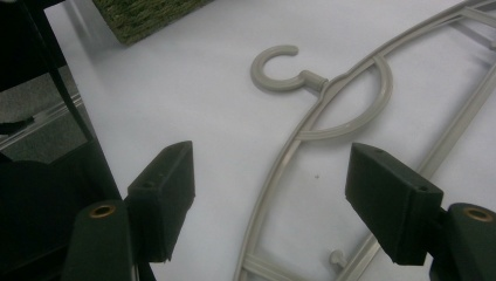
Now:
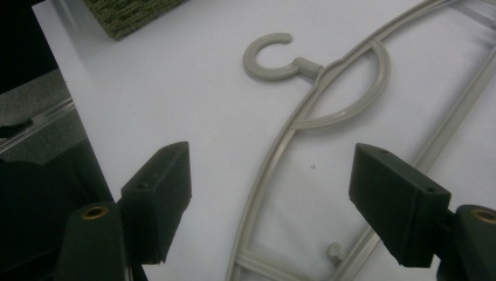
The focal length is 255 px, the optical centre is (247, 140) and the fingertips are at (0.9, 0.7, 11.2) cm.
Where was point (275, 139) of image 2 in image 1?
[281, 150]
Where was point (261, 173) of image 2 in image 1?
[268, 181]
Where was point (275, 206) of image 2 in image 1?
[281, 214]
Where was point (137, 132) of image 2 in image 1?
[145, 135]
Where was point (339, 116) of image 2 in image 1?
[344, 129]
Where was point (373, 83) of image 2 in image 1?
[376, 97]
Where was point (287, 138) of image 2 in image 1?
[293, 148]
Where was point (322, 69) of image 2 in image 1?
[327, 82]
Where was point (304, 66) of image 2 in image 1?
[310, 78]
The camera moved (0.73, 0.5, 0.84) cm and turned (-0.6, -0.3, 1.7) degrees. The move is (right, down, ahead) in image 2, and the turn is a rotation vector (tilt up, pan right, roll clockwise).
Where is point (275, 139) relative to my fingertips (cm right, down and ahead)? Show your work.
In image 1: (281, 150)
Lens distortion: small
Without the rotation = (281, 150) rotated by (0.6, 0.3, -1.7) degrees = (283, 146)
Disparity in x = 283 - 275 = 8 px, too small to triangulate
Estimated depth: about 19.4 cm
Right of the camera = (x - centre x) * depth / focal length = (275 - 247) * 19.4 / 255 = 2.1 cm
Down from the camera = (y - centre y) * depth / focal length = (139 - 140) * 19.4 / 255 = -0.1 cm
Offset = (right, down, depth) - fingertips = (2.1, -0.1, 19.4) - (0.9, 0.7, 11.2) = (1.2, -0.8, 8.2) cm
Is that point where the fingertips would close? no
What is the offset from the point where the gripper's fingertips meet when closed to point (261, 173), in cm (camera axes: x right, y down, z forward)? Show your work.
In image 1: (268, 181)
Lens distortion: small
Without the rotation = (268, 181) rotated by (0.6, 0.3, -1.7) degrees = (270, 178)
Disparity in x = 270 - 261 = 9 px, too small to triangulate
Estimated depth: about 18.7 cm
Right of the camera = (x - centre x) * depth / focal length = (261 - 247) * 18.7 / 255 = 1.0 cm
Down from the camera = (y - centre y) * depth / focal length = (173 - 140) * 18.7 / 255 = 2.4 cm
Offset = (right, down, depth) - fingertips = (1.0, 2.4, 18.7) - (0.9, 0.7, 11.2) = (0.1, 1.7, 7.5) cm
Is that point where the fingertips would close? no
